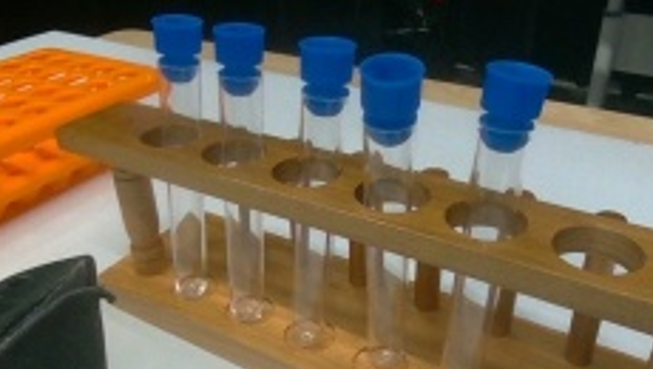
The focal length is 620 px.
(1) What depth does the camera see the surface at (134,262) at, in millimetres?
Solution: 270mm, roughly.
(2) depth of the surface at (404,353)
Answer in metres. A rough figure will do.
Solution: 0.22m or so.
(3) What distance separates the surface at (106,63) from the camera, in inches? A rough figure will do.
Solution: Estimated at 17in.
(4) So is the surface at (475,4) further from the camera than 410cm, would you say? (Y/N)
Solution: N
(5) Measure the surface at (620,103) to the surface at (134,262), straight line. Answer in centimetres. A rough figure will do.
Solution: Approximately 206cm.
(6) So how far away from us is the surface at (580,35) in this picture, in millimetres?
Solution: Depth: 2008mm.
